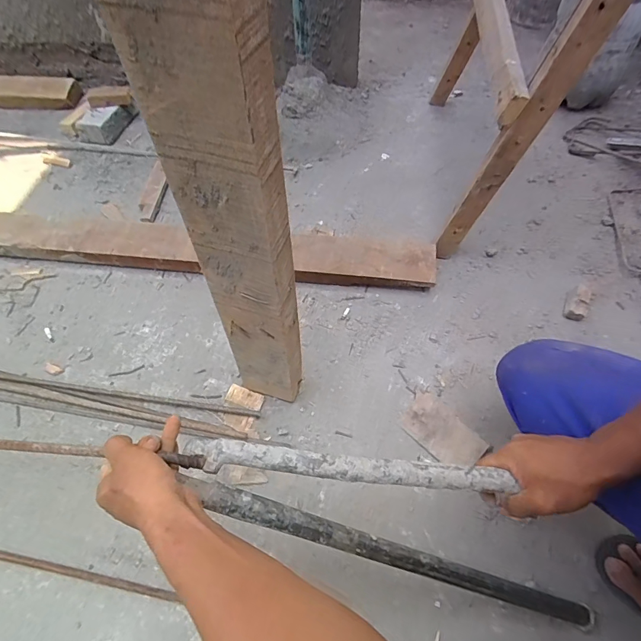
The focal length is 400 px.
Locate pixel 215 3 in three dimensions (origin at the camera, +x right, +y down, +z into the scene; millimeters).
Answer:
(-68, -204, 256)

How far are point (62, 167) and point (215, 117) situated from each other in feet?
3.716

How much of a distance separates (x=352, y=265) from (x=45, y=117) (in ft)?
3.956

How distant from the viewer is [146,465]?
36.6 cm

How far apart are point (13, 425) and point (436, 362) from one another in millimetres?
845

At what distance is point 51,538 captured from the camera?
661 mm

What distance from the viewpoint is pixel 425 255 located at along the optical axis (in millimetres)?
905

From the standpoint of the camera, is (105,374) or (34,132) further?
(34,132)

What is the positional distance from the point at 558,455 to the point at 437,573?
220mm

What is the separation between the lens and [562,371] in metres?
0.522

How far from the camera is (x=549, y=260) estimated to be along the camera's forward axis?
0.953 meters

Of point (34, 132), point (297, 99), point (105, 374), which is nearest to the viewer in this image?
point (105, 374)

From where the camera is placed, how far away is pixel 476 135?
1199 mm

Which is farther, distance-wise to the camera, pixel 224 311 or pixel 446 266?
pixel 446 266

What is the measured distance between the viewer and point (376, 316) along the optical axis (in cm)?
87.9

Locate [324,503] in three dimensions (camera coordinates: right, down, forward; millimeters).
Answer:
(7, 311, 676)

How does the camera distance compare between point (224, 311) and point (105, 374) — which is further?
point (105, 374)

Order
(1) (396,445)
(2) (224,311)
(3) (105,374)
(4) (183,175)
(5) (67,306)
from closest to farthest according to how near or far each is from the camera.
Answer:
(4) (183,175) < (2) (224,311) < (1) (396,445) < (3) (105,374) < (5) (67,306)

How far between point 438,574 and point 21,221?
3.847 feet

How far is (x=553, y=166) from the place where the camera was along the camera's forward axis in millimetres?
1121

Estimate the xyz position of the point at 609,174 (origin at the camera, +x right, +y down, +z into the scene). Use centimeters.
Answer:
(79.3, -40.1, 109.2)

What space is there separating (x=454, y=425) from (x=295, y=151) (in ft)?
2.840

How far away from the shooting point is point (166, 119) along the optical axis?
1.122ft
